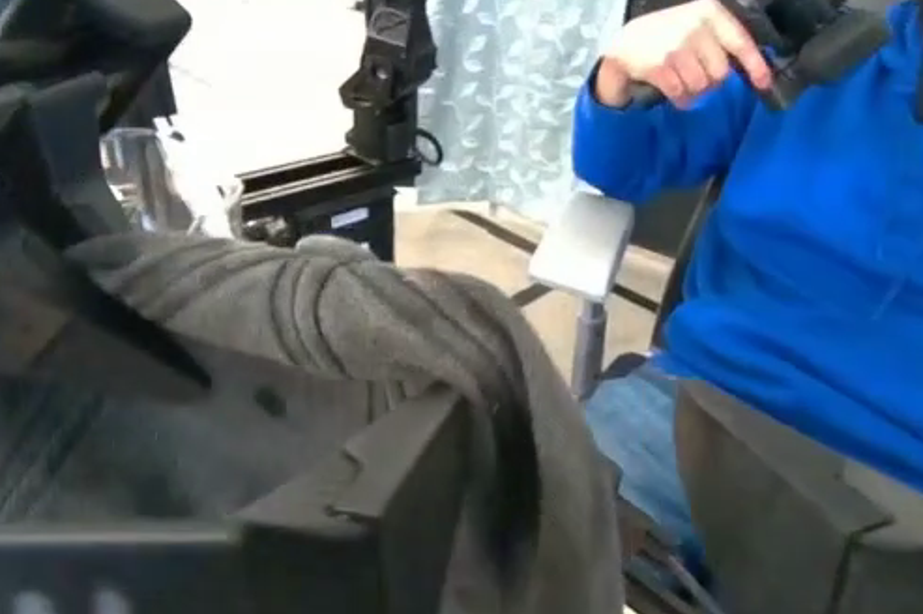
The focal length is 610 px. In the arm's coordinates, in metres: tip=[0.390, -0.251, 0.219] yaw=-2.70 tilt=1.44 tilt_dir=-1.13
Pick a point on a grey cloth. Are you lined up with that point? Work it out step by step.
Grey cloth: at (42, 453)
Where the gripper would land if it went straight down: (585, 416)
Offset right in the picture ≈ -0.135 m
Offset up in the picture ≈ 0.031 m (as if seen from straight overhead; perspective puts the point's pixel below the landing spot)
Picture right, in the arm's axes = (cos(yaw), sin(yaw)) = (cos(-2.70), sin(-2.70)) = (-0.904, -0.427)
Picture up, in the arm's axes = (-sin(yaw), cos(yaw)) = (0.427, -0.904)
Move = offset right × picture right + offset up × picture up = -0.135 × (-0.904, -0.427) + 0.031 × (0.427, -0.904) = (0.135, 0.030) m
New position = tip + move = (0.390, -0.251) + (0.135, 0.030) = (0.525, -0.221) m
Length of the move = √(0.135² + 0.030²) = 0.138 m
Lined up (within 0.02 m)? 0.138 ≥ 0.02, so no
